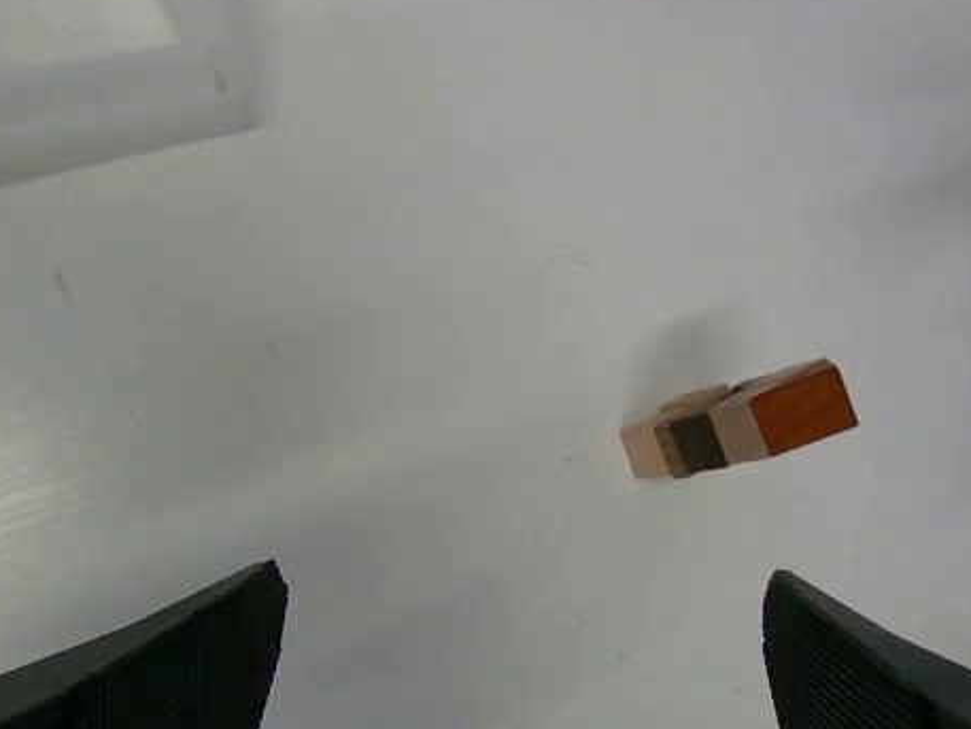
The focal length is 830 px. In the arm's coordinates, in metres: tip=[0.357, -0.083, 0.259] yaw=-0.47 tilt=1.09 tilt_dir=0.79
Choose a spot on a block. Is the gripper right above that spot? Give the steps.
Block: pixel (778, 413)
Going straight down, the gripper lands at: (253, 581)
Error right in the picture ≈ 0.212 m
Error up in the picture ≈ 0.081 m
Picture right, in the arm's axes = (cos(yaw), sin(yaw)) = (cos(-0.47), sin(-0.47)) = (0.892, -0.453)
Picture up, in the arm's axes = (-sin(yaw), cos(yaw)) = (0.453, 0.892)
Move = error right · picture right + error up · picture up = 0.212 · (0.892, -0.453) + 0.081 · (0.453, 0.892) = (0.226, -0.024) m
Target = tip + move = (0.357, -0.083) + (0.226, -0.024) = (0.583, -0.107) m
Distance to move = √(0.226² + (-0.024)²) = 0.227 m
Lined up (within 0.02 m)? 0.227 ≥ 0.02, so no
